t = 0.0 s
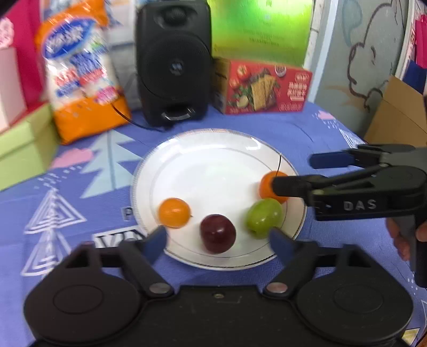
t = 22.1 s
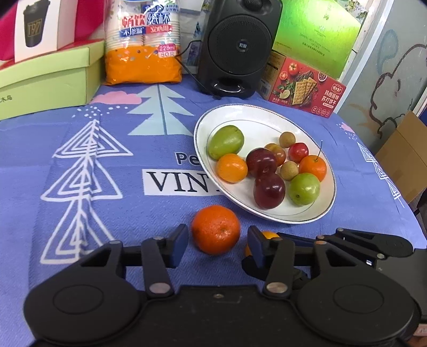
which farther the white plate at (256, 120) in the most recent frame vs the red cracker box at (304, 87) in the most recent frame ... The red cracker box
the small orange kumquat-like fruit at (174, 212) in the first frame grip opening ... 3 cm
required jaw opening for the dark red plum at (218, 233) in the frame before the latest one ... 3 cm
